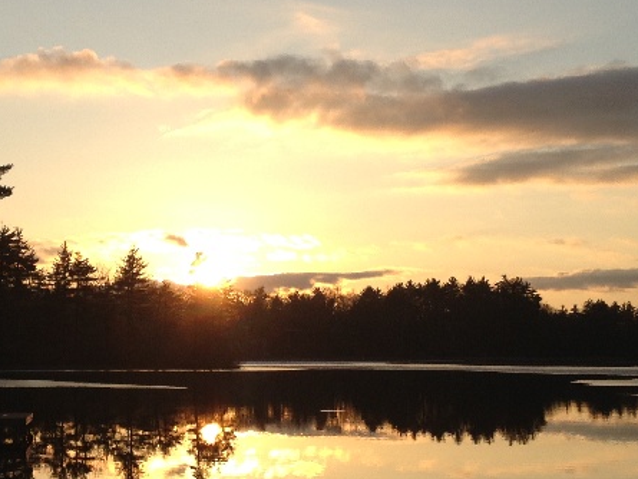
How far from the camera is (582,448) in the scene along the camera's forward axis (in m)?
36.0

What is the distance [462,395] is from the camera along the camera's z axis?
67.5 m

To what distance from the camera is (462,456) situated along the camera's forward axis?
33624mm

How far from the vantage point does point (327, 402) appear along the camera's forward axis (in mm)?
59949

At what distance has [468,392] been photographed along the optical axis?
7094cm

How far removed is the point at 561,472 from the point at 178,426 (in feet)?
55.4

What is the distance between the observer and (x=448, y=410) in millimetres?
52780

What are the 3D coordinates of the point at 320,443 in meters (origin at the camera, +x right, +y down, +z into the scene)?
(0.01, 5.72, 37.32)

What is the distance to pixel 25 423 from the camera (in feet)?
129

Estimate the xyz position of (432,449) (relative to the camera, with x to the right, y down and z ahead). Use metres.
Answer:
(2.95, 5.53, 35.45)

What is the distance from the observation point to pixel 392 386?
79905 millimetres

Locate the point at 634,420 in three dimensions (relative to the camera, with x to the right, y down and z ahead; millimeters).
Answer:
(10771, 6220, 46990)

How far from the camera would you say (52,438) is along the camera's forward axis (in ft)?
127
